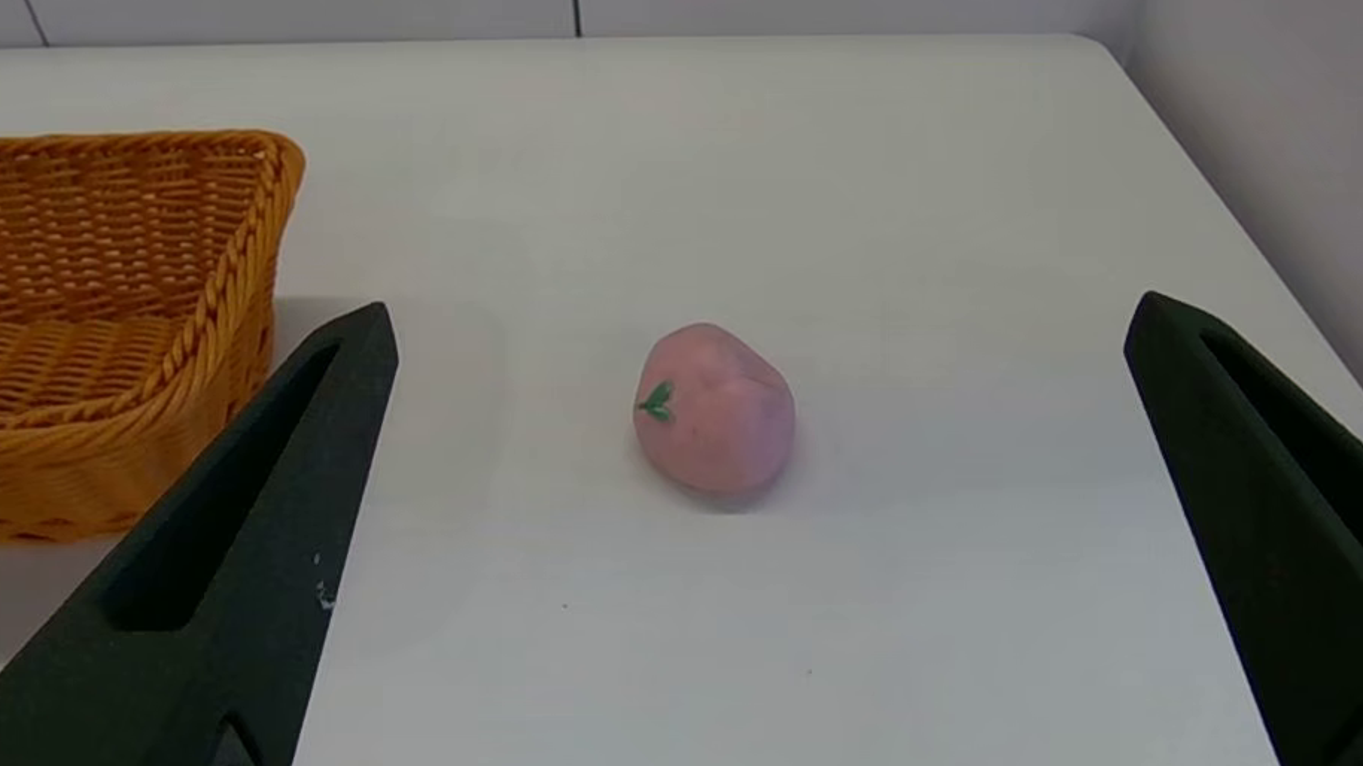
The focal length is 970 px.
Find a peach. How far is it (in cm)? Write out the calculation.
Pixel: (715, 409)
Edges: (641, 378), (792, 453)
Size in the image = √((792 − 641)² + (453 − 378)²) = 169 px
Physical size ≈ 5.6 cm
Distance = focal length × physical size / size in the image = 970 × 5.6 / 169 = 32.1 cm
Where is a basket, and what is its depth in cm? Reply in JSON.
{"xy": [239, 273], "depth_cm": 32.9}
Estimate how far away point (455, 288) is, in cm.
44.2
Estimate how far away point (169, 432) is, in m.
0.293
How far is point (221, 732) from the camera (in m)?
0.074
